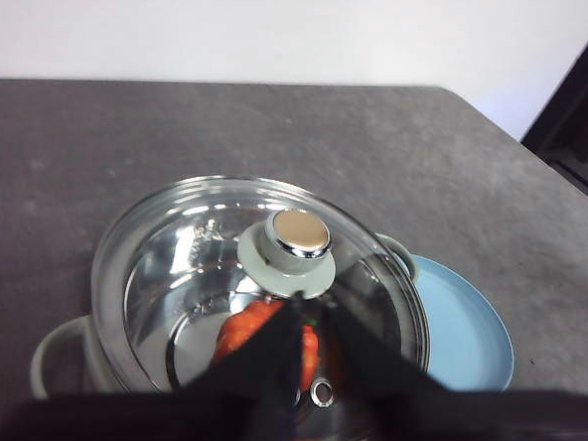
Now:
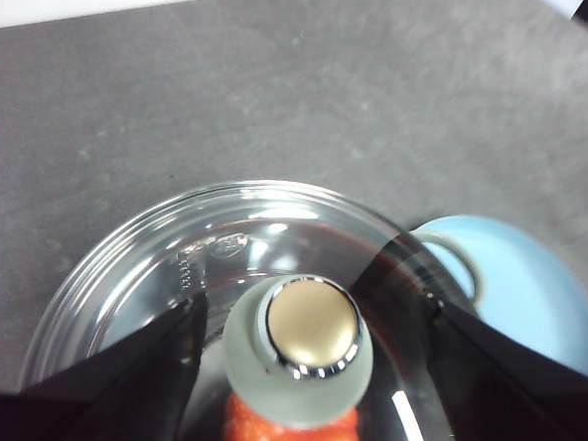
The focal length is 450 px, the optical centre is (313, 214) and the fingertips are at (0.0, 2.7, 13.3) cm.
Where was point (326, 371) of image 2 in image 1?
[308, 255]
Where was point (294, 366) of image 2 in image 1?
[288, 248]
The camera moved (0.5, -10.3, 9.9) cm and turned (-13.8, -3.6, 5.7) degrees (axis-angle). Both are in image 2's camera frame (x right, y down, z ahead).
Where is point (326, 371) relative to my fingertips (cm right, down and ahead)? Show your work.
Match in image 1: (308, 255)
Lens distortion: small
Without the rotation = (308, 255) rotated by (13.8, 3.6, -5.7) degrees = (335, 145)
Parallax in y = 145 - 371 = -226 px
Pixels from centre = 145 - 214 = -69 px
Depth = (focal length * move down - pixels from centre * move ahead) / parallax = (450 * (-10.3) - (-69) * 9.9) / (-226) = (-4635 - (-683.1)) / (-226) = -3951.9 / (-226) = 17.5 cm
Right of the camera = (x - centre x) * depth / focal length = (326 - 313) * 17.5 / 450 = 0.5 cm
Down from the camera = (y - centre y) * depth / focal length = (371 - 214) * 17.5 / 450 = 6.1 cm
From the fingertips = (right, down, depth) - fingertips = (0.5, 6.1, 17.5) - (0.0, 2.7, 13.3) = (0.5, 3.4, 4.2) cm
Would closing now pinch that exact spot? no
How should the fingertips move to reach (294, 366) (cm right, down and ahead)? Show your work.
Match in image 1: (288, 248)
Lens distortion: small
Without the rotation = (288, 248) rotated by (13.8, 3.6, -5.7) degrees = (314, 140)
Parallax in y = 140 - 366 = -226 px
Pixels from centre = 140 - 214 = -74 px
Depth = (focal length * move down - pixels from centre * move ahead) / parallax = (450 * (-10.3) - (-74) * 9.9) / (-226) = (-4635 - (-732.6)) / (-226) = -3902.4 / (-226) = 17.3 cm
Right of the camera = (x - centre x) * depth / focal length = (294 - 313) * 17.3 / 450 = -0.7 cm
Down from the camera = (y - centre y) * depth / focal length = (366 - 214) * 17.3 / 450 = 5.8 cm
From the fingertips = (right, down, depth) - fingertips = (-0.7, 5.8, 17.3) - (0.0, 2.7, 13.3) = (-0.7, 3.1, 4.0) cm
Would closing now pinch that exact spot? no
